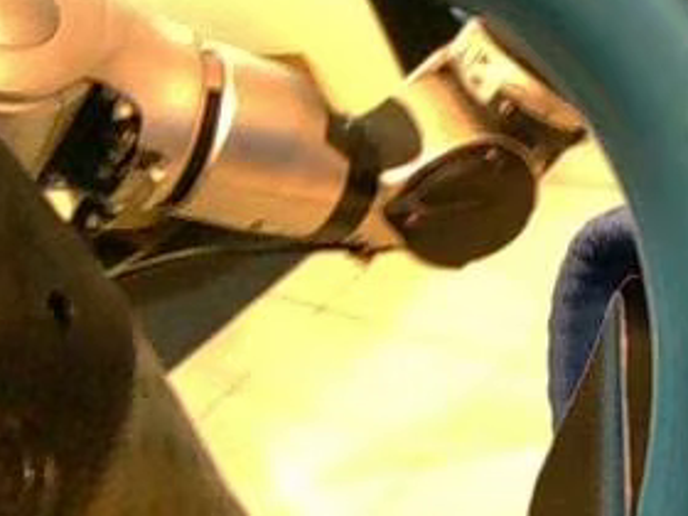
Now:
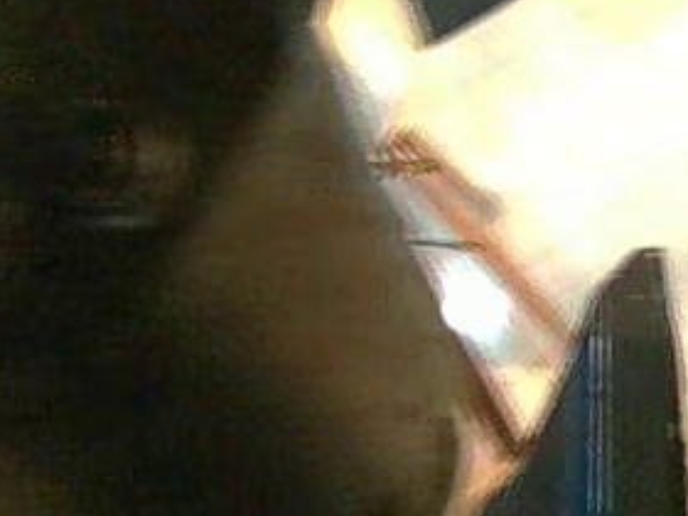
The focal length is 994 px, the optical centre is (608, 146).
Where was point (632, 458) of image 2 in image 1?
on the gripper
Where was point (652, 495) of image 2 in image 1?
on the gripper
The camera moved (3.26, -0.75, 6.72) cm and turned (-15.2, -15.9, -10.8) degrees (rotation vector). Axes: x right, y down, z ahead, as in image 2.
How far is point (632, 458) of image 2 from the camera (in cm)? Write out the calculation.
Same point in image 1: it moves with the camera, so can't triangulate
Depth by eye ≈ 7.3 cm
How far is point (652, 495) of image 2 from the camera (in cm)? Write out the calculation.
Same point in image 1: it moves with the camera, so can't triangulate
Depth by eye ≈ 7.0 cm
